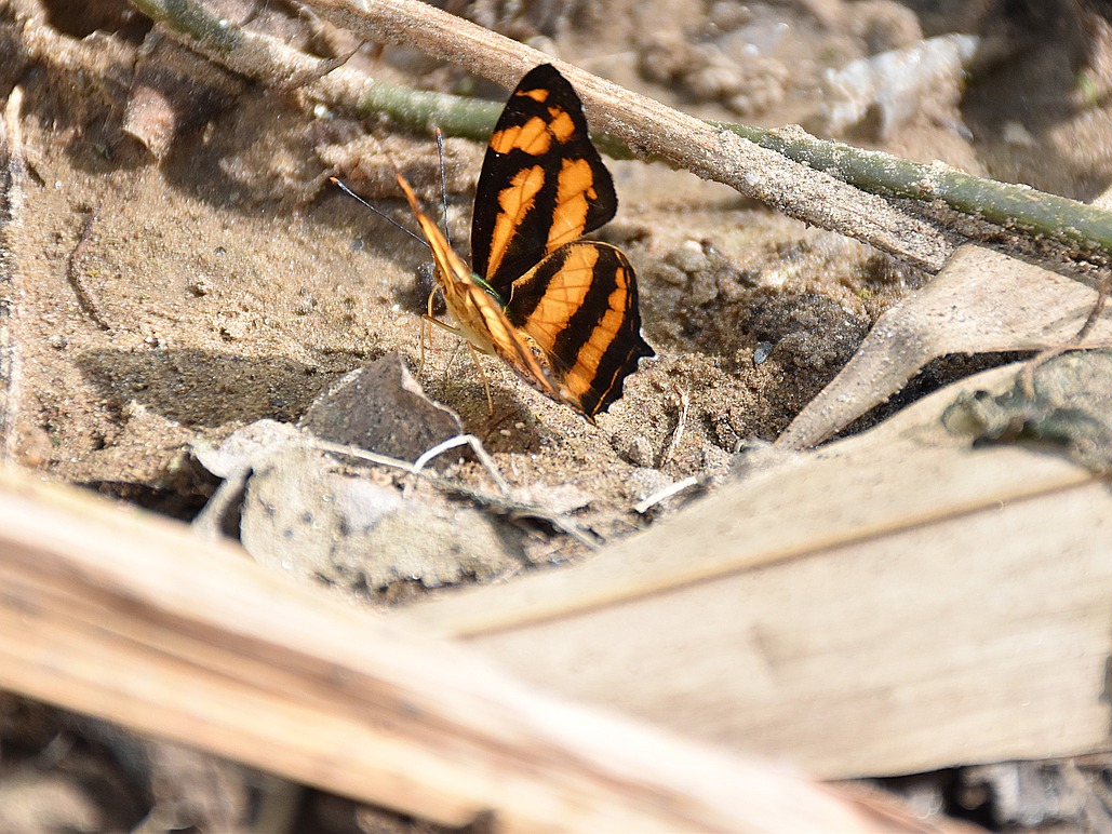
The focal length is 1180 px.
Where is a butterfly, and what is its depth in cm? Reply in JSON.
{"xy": [543, 255], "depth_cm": 14.1}
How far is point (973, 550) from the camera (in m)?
0.090
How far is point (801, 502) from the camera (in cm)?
9.3
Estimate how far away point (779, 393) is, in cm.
13.8
